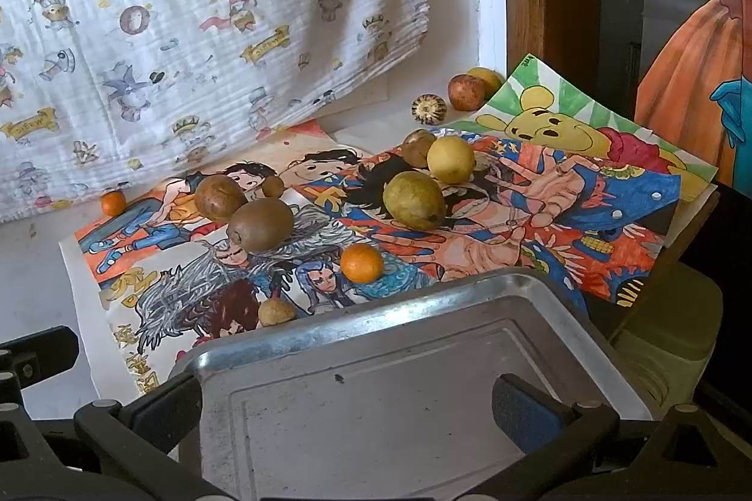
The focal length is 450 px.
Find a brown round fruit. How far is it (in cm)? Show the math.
Pixel: (263, 222)
Endpoints: (228, 236), (292, 214)
Apparent span = √((292 − 228)² + (236 − 214)²) = 68 px
Physical span ≈ 6.4 cm
Depth = focal length × physical span ÷ apparent span = 450 × 6.4 ÷ 68 = 42.4 cm
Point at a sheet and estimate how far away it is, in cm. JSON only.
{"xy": [69, 30], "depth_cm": 37.2}
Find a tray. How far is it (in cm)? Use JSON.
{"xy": [372, 399], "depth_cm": 28.9}
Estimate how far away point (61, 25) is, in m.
0.363
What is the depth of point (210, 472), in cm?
25.5
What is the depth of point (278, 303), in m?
0.342
